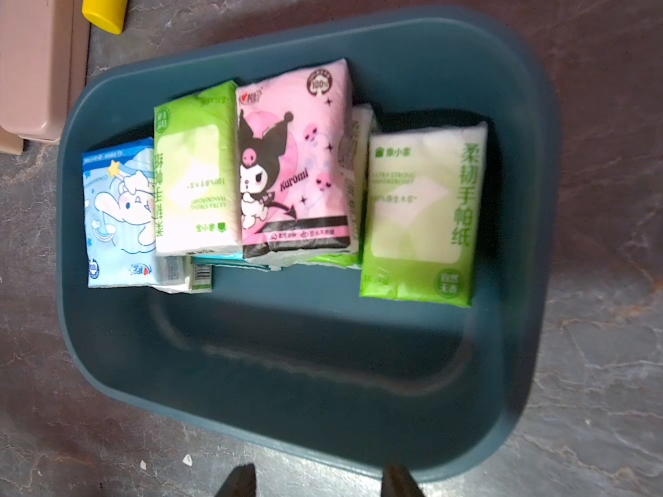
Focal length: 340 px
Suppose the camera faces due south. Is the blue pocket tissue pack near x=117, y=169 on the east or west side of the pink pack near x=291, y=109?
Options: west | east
east
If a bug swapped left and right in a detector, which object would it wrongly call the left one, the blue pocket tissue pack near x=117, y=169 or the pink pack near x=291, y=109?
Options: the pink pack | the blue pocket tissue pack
the pink pack
